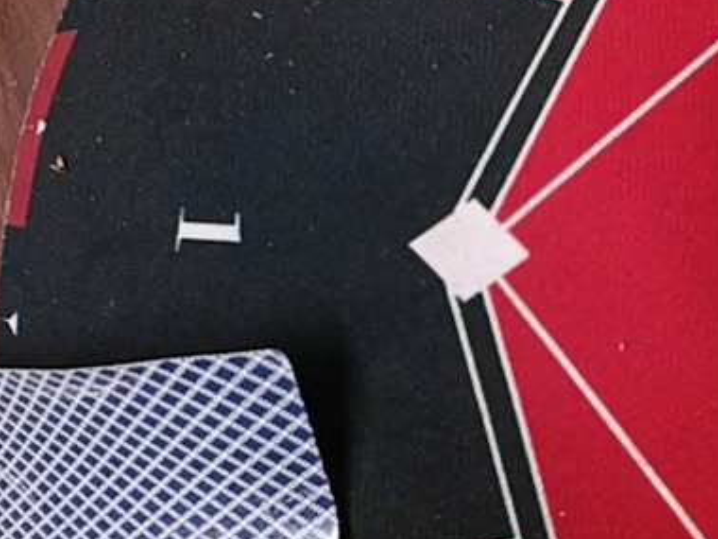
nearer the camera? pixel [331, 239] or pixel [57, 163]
pixel [331, 239]
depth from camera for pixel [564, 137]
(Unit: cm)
approx. 9.4 cm
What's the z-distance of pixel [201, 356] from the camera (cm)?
approx. 10.1 cm
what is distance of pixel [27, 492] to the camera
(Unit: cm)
approx. 11.2 cm
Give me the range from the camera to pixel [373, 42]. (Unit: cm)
approx. 10.5 cm
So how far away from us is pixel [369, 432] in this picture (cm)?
approx. 9.8 cm
